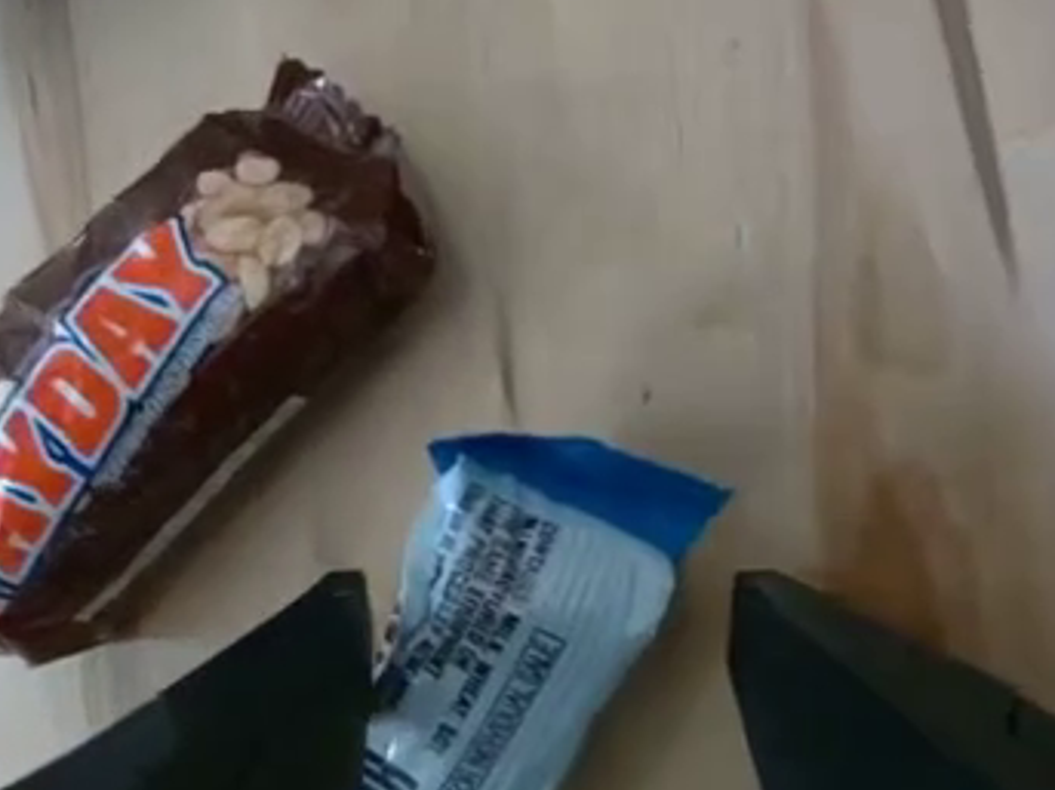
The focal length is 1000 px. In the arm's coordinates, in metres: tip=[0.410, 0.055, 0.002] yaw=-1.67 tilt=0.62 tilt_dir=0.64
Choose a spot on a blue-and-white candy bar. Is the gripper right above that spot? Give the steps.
Blue-and-white candy bar: at (505, 683)
Going straight down, the gripper lands at: (559, 613)
Offset right in the image ≈ -0.001 m
Offset up in the image ≈ -0.006 m
Image right, in the arm's axes = (cos(yaw), sin(yaw)) = (cos(-1.67), sin(-1.67)) = (-0.099, -0.995)
Image up, in the arm's axes = (-sin(yaw), cos(yaw)) = (0.995, -0.099)
Move = offset right * image right + offset up * image up = -0.001 * (-0.099, -0.995) + (-0.006) * (0.995, -0.099) = (-0.006, 0.002) m
Target = tip + move = (0.410, 0.055) + (-0.006, 0.002) = (0.404, 0.057) m
Length of the move = sqrt((-0.006)^2 + 0.002^2) = 0.006 m
Lined up (within 0.02 m)? 0.006 < 0.02, so yes
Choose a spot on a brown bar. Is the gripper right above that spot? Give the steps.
Brown bar: at (155, 385)
Going straight down, the gripper lands at: (559, 613)
Offset right in the image ≈ -0.042 m
Offset up in the image ≈ 0.026 m
Image right, in the arm's axes = (cos(yaw), sin(yaw)) = (cos(-1.67), sin(-1.67)) = (-0.099, -0.995)
Image up, in the arm's axes = (-sin(yaw), cos(yaw)) = (0.995, -0.099)
Move = offset right * image right + offset up * image up = -0.042 * (-0.099, -0.995) + 0.026 * (0.995, -0.099) = (0.030, 0.039) m
Target = tip + move = (0.410, 0.055) + (0.030, 0.039) = (0.440, 0.094) m
Length of the move = sqrt(0.030^2 + 0.039^2) = 0.049 m
Lined up (within 0.02 m)? 0.049 >= 0.02, so no
